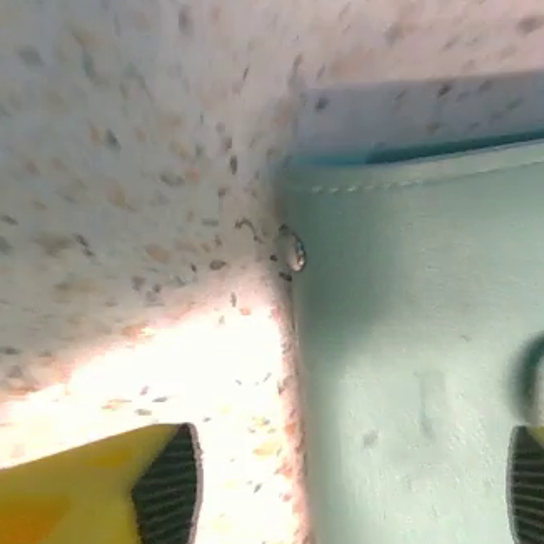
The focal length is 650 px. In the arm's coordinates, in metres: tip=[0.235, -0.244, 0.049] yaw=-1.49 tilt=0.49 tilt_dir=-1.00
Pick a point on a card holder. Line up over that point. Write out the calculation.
Card holder: at (473, 304)
Spot straight below the gripper: (272, 352)
Gap right in the image ~ 0.035 m
Gap up in the image ~ 0.010 m
Image right, in the arm's axes = (cos(yaw), sin(yaw)) = (cos(-1.49), sin(-1.49)) = (0.081, -0.997)
Image up, in the arm's axes = (-sin(yaw), cos(yaw)) = (0.997, 0.081)
Move = gap right * image right + gap up * image up = 0.035 * (0.081, -0.997) + 0.010 * (0.997, 0.081) = (0.013, -0.034) m
Target = tip + move = (0.235, -0.244) + (0.013, -0.034) = (0.248, -0.278) m
Distance to move = sqrt(0.013**2 + (-0.034)**2) = 0.036 m
Lined up to begin with (within 0.02 m)? 0.036 >= 0.02, so no
